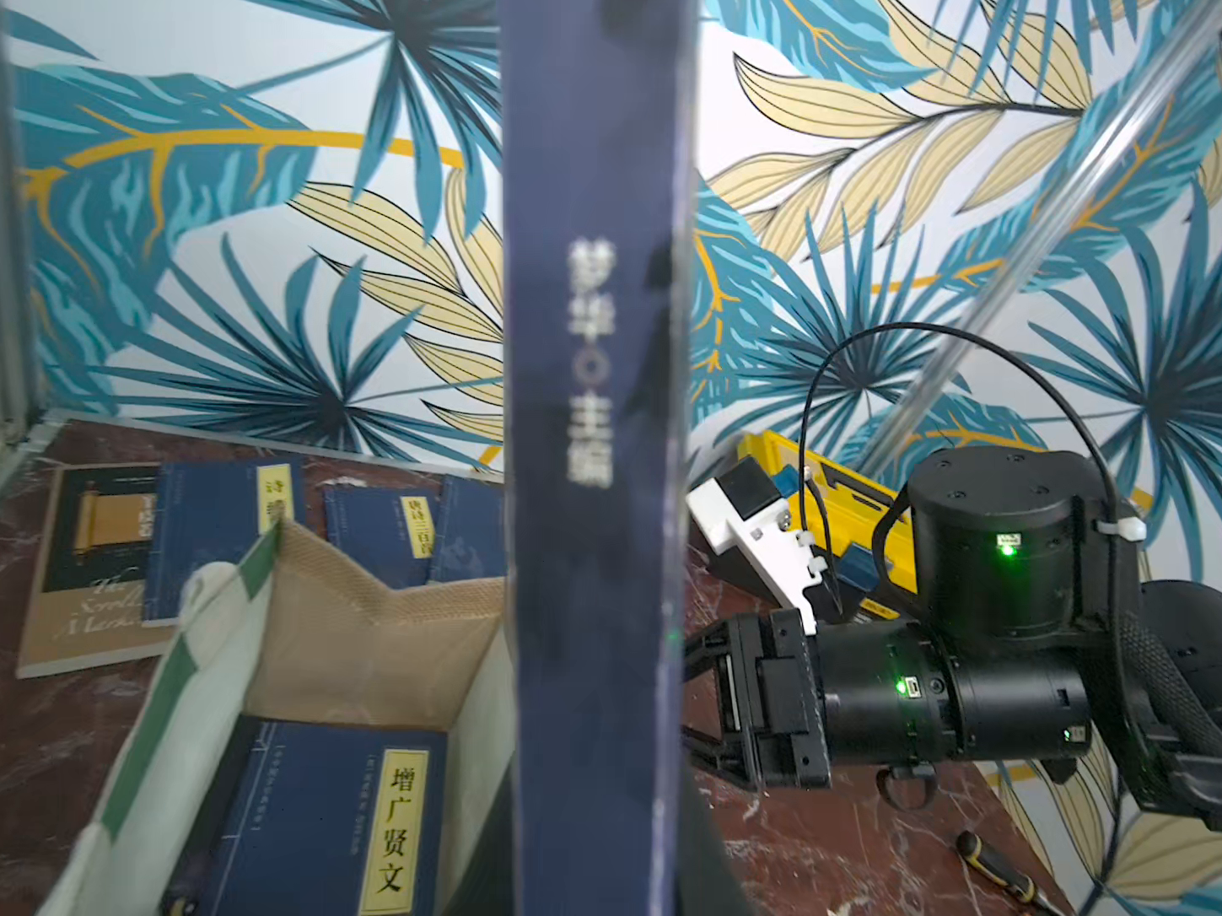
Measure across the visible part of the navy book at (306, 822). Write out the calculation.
Physical size ≈ 13.1 cm
Opposite edges: (227, 817), (439, 832)
Apparent size = √((439 − 227)² + (832 − 817)²) = 213 px
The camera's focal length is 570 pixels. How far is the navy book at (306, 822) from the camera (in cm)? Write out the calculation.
Distance from the camera = focal length × physical size / apparent size = 570 × 13.1 / 213 = 35.1 cm
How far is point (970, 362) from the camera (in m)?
0.933
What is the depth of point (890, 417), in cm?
101.6
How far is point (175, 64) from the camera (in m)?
0.504
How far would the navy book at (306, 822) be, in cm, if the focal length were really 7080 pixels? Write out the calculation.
Distance from the camera = focal length × physical size / apparent size = 7080 × 13.1 / 213 = 435.4 cm
